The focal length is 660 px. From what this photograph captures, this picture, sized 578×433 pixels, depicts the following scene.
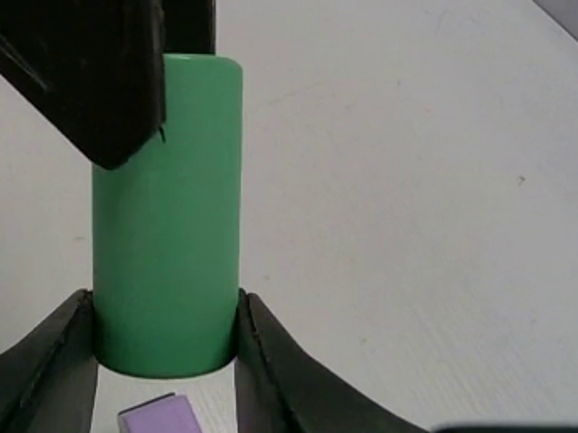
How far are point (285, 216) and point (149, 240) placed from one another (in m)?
0.339

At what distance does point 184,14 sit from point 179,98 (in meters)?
0.033

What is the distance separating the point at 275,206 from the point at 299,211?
17mm

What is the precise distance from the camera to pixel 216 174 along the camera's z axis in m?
0.122

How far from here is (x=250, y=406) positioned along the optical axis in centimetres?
10.9

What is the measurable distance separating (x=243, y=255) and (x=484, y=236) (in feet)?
0.567

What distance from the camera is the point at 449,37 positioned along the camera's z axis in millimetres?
623

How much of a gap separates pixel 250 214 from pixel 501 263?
17.3 centimetres

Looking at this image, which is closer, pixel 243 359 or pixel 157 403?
pixel 243 359

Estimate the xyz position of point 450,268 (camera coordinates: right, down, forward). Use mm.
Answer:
(106, 35, 458)

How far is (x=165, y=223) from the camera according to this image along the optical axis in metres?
0.118

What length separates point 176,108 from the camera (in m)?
0.116

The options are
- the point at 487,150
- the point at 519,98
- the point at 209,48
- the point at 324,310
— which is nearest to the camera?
the point at 209,48

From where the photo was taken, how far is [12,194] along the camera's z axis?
421 mm

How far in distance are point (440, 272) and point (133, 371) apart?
357mm

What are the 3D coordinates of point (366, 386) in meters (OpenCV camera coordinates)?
(0.044, 0.099, 0.390)

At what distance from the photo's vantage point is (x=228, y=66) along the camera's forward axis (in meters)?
0.123

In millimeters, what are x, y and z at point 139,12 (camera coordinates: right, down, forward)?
(-22, -30, 96)

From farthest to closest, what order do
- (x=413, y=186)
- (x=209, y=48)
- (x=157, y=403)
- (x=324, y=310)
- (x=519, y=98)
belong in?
(x=519, y=98) → (x=413, y=186) → (x=324, y=310) → (x=157, y=403) → (x=209, y=48)

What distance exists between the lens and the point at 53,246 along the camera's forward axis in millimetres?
403

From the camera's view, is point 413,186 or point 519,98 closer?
point 413,186

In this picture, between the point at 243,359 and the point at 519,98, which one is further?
the point at 519,98

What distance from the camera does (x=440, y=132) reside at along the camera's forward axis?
541 mm
